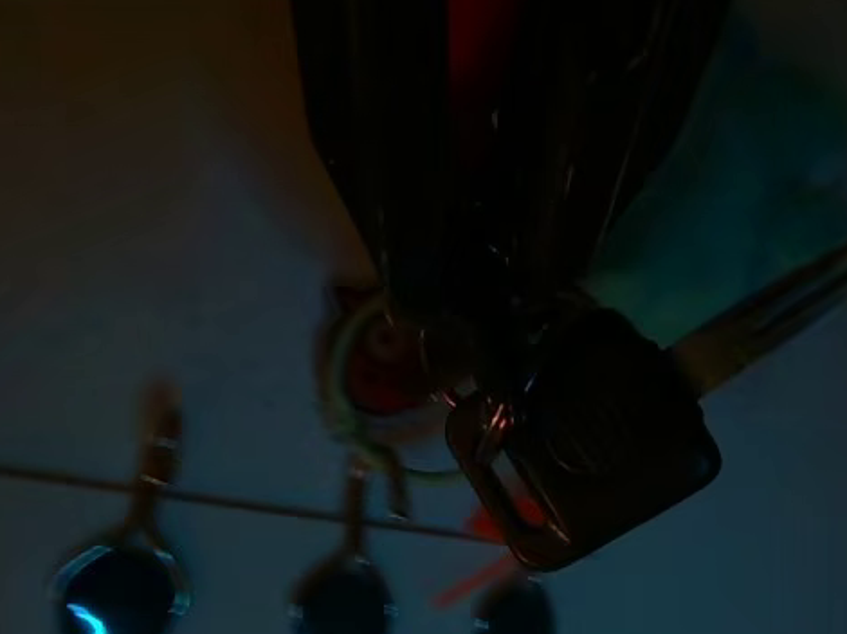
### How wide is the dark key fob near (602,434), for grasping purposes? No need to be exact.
33 mm

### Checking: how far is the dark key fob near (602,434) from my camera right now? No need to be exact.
92 mm

